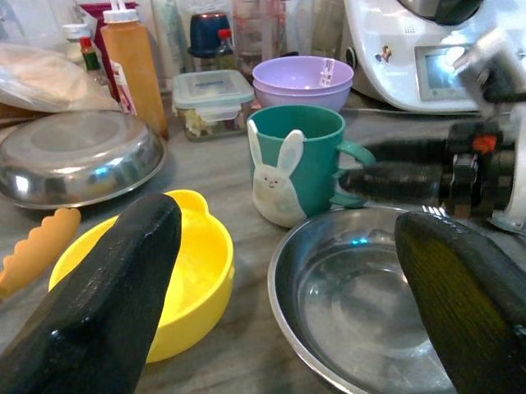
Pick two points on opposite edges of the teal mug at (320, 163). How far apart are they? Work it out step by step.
Actual size: about 9.8 cm
Edge pixels: (251, 168), (374, 160)
Size in pixels = sqrt((374 - 251)^2 + (168 - 160)^2) = 123 px
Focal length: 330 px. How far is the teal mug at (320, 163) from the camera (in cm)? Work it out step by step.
Depth = focal length * actual size / size in pixels = 330 * 9.8 / 123 = 26.3 cm
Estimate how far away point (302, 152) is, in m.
0.24
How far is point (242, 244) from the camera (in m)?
0.28
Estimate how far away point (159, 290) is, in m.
0.08
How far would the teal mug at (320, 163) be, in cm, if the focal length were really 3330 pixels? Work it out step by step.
Depth = focal length * actual size / size in pixels = 3330 * 9.8 / 123 = 265.3 cm
